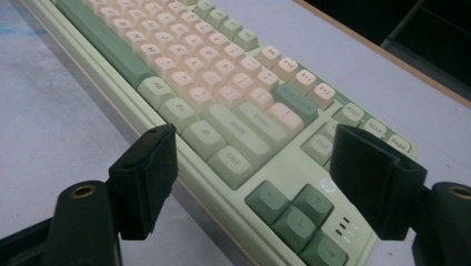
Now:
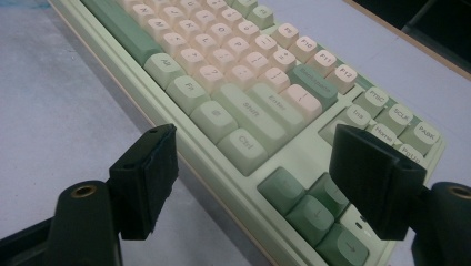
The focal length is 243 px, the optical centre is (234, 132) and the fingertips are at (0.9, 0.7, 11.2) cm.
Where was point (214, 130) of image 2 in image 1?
[203, 148]
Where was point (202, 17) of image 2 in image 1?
[191, 41]
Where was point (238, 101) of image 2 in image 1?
[225, 120]
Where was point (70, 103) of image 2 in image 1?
[67, 125]
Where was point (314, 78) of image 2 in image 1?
[296, 96]
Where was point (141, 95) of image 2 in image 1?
[135, 117]
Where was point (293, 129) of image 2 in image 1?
[277, 144]
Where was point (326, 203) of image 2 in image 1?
[307, 212]
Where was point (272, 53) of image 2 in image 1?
[257, 74]
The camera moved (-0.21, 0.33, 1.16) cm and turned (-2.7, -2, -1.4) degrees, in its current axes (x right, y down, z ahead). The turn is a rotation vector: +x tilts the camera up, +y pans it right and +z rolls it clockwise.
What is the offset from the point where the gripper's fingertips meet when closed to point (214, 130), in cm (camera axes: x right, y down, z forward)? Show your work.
Match in image 1: (203, 148)
Lens distortion: small
With the camera's turn undone = (203, 148) rotated by (2.7, 2, 1.4) degrees = (211, 136)
Parallax in y = 136 - 130 = 6 px, too small to triangulate
Depth by eye ~ 12.9 cm
Right of the camera = (x - centre x) * depth / focal length = (214 - 234) * 12.9 / 243 = -1.1 cm
Down from the camera = (y - centre y) * depth / focal length = (130 - 132) * 12.9 / 243 = -0.1 cm
From the fingertips = (right, down, depth) - fingertips = (-1.1, -0.1, 12.9) - (0.9, 0.7, 11.2) = (-2.0, -0.8, 1.7) cm
Between the fingers? no
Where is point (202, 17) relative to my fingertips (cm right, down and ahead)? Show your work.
Match in image 1: (191, 41)
Lens distortion: small, but the point shifts too little to triangulate reliably
Depth by eye ~ 18.4 cm
Right of the camera ~ -2.5 cm
Down from the camera ~ -8.9 cm
From the fingertips = (right, down, depth) - fingertips = (-2.5, -8.9, 18.4) - (0.9, 0.7, 11.2) = (-3.4, -9.6, 7.2) cm
Between the fingers? no
